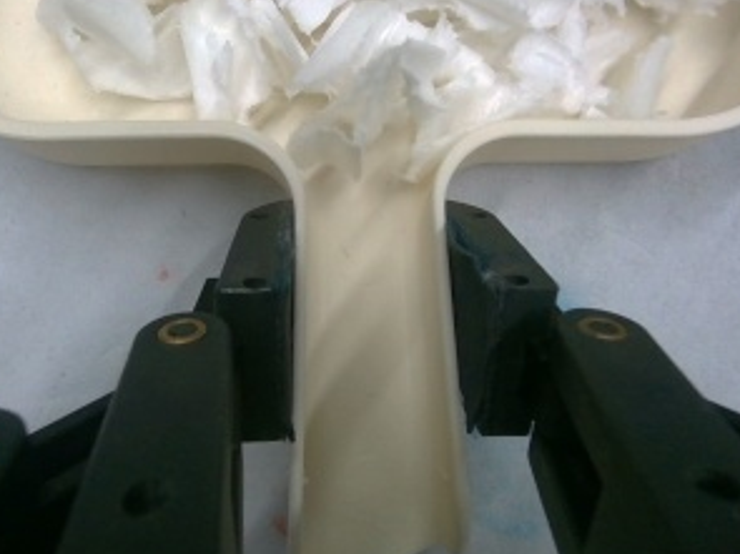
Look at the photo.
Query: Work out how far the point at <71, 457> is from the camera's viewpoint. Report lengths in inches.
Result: Approx. 2.5 in
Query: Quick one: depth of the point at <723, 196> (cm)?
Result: Approx. 12.0 cm
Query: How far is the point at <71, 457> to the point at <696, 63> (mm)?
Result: Approx. 127 mm
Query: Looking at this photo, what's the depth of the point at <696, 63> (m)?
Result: Approx. 0.110 m
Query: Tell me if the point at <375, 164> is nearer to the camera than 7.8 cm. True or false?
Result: False
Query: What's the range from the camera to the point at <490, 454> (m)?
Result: Approx. 0.105 m
